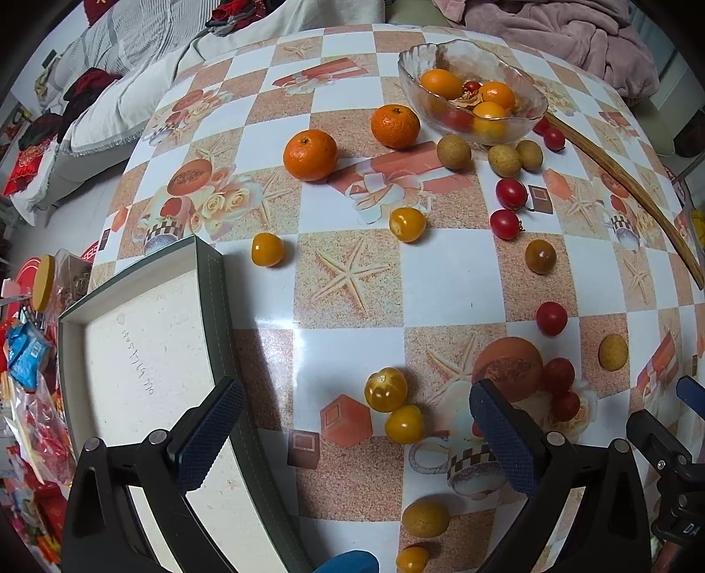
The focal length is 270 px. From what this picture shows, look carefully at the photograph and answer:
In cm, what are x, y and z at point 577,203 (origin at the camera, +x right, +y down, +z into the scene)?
(19.2, -8.4, 16.5)

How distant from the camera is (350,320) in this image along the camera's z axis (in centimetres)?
16.2

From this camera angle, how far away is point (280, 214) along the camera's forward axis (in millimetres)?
182

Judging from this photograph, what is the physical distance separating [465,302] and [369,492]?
5.23 inches

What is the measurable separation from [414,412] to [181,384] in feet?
0.51

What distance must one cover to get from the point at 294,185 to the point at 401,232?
91 mm

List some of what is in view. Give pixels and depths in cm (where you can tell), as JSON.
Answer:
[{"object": "bench", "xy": [348, 282], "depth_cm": 16.7}, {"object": "glass bowl", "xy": [474, 88]}]

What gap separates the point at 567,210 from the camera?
0.17 meters

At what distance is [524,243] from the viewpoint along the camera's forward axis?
16.3cm

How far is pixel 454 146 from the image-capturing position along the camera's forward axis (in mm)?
158

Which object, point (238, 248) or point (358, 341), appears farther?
point (238, 248)

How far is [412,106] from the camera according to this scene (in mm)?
172

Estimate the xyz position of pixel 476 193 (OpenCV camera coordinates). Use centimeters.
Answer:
(8.9, -7.8, 17.4)

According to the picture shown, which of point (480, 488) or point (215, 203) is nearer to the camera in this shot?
point (480, 488)

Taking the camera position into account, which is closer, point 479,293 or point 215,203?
point 479,293

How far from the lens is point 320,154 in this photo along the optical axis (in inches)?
6.29

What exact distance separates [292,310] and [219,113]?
24.6 centimetres

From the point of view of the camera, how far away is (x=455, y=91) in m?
0.17
